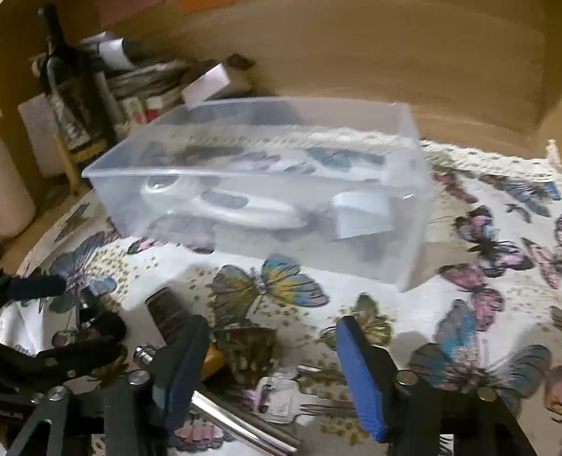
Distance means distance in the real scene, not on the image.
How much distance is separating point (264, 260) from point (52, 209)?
1.207ft

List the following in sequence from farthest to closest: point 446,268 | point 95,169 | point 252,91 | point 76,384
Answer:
1. point 252,91
2. point 95,169
3. point 446,268
4. point 76,384

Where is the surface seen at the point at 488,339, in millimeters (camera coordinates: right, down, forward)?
(129, 65, 132)

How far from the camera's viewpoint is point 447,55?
274 millimetres

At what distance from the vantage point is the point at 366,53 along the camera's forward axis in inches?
12.35

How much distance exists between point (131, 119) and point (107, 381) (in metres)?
0.343

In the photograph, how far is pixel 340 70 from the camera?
13.45 inches

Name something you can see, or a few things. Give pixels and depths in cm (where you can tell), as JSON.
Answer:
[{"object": "clear bin", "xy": [413, 243]}, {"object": "hair clip", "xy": [251, 347], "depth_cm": 13.7}, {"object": "steel cylinder", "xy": [241, 428], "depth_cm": 10.4}, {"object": "dark tube", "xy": [174, 312], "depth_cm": 16.1}]

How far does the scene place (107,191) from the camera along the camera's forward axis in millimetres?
205

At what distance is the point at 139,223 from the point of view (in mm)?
222

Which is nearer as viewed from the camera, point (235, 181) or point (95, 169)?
point (235, 181)

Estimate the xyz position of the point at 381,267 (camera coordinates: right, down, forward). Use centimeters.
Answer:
(6.2, 2.4, 16.9)

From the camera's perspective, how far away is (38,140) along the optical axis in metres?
0.334

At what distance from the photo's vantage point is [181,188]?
0.178m

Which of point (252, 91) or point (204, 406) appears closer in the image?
point (204, 406)

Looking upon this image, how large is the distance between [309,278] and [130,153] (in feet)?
0.673

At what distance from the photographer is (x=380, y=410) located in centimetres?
6.0

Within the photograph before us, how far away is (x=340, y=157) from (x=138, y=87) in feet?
0.885
